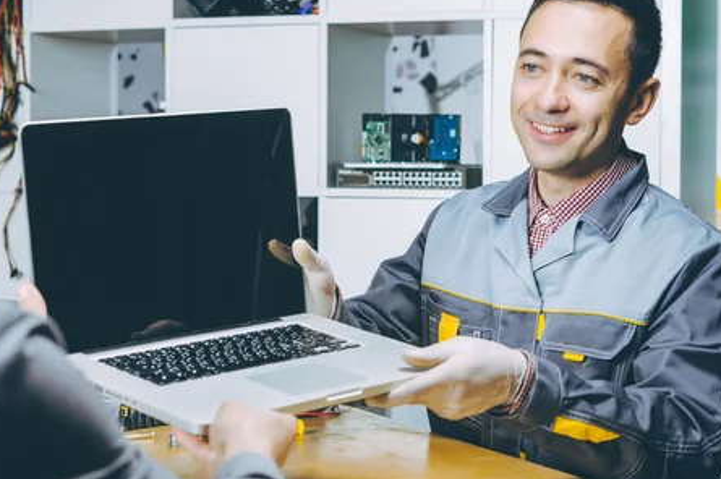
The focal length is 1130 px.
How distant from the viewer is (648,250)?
1.59 m

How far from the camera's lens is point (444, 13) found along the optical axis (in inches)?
100.0

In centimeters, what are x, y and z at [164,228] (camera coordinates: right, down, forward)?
(-25, -1, 142)

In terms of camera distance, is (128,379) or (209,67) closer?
(128,379)

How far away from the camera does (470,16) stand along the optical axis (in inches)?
99.0

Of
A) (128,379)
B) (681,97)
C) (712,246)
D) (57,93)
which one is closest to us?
(128,379)

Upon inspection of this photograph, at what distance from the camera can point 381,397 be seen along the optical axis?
49.5 inches

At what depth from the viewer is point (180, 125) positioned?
142 cm

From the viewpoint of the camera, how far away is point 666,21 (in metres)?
2.40

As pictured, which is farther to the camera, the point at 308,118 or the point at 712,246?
the point at 308,118

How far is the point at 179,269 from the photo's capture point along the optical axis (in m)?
1.43

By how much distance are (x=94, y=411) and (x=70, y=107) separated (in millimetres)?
2419

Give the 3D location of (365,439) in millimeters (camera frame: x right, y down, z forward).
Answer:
(6, 263, 1485)

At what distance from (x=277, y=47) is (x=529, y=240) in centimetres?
112

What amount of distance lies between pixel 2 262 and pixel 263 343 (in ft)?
5.20

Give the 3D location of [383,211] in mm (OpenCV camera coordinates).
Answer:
(52, -65, 2584)

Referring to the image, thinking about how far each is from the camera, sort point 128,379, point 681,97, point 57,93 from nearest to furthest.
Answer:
1. point 128,379
2. point 681,97
3. point 57,93

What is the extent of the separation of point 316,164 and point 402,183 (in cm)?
21

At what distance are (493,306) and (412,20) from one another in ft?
3.49

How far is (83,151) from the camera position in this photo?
134 centimetres

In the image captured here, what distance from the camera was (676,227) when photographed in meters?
1.61

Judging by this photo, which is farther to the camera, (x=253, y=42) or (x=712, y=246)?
(x=253, y=42)

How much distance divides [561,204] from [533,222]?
0.17ft
